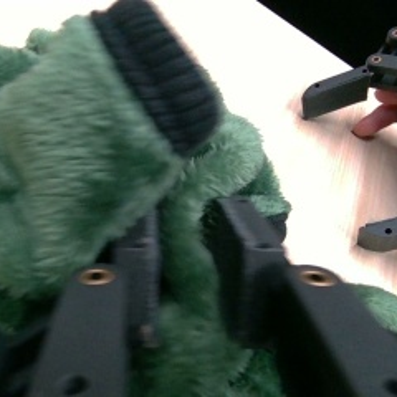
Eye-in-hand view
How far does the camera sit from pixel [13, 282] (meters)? 0.076 metres
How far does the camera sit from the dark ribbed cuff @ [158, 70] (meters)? 0.075 metres
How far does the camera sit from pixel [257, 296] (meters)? 0.079 metres
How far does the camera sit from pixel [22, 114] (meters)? 0.072 metres
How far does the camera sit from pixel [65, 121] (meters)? 0.072 metres
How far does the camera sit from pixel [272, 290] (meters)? 0.078 metres
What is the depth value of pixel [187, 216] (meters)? 0.095 metres
